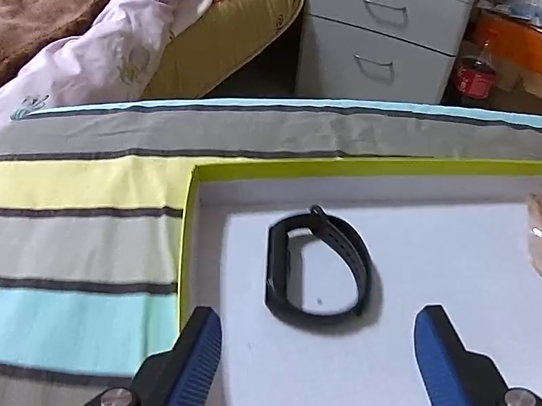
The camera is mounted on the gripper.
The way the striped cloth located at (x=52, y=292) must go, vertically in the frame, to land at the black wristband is up.
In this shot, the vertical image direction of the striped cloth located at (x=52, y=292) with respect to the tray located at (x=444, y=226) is down.
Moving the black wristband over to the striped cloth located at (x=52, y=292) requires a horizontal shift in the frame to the left.
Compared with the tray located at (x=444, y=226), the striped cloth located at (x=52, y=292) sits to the left in the photo.
